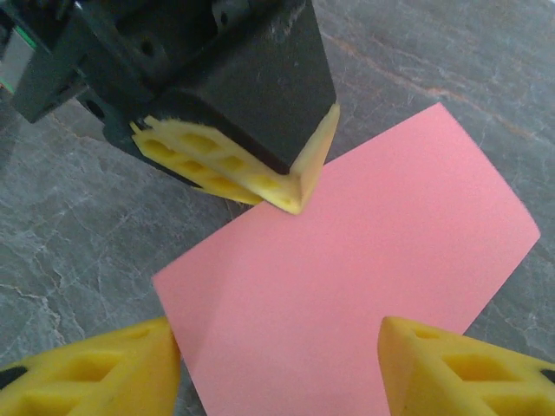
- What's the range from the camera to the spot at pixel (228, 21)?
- About 8.5 centimeters.
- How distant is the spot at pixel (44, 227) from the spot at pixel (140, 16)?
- About 11.7 centimeters.
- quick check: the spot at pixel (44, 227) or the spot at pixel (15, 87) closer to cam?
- The spot at pixel (15, 87).
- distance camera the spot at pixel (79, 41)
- About 6.9 centimeters.
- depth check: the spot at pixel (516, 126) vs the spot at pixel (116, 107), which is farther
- The spot at pixel (516, 126).
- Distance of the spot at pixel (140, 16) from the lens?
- About 7.0 centimeters.
